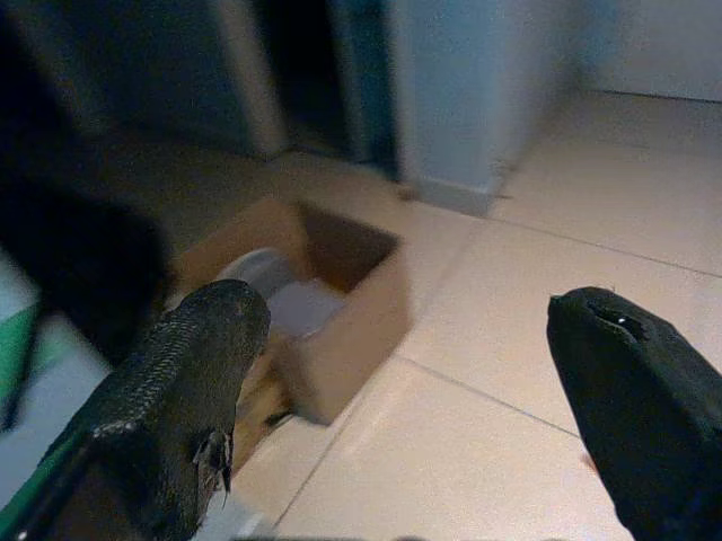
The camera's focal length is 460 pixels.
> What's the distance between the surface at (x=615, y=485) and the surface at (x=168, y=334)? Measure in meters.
The distance is about 0.079m.
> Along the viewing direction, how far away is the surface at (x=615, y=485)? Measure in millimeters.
It's about 79mm away.
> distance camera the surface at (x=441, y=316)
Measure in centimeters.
99.2cm or so.
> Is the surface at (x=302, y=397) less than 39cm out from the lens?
No
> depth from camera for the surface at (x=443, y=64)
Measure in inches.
Looks like 39.1in.
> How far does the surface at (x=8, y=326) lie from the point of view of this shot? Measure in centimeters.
Maybe 32.1cm.
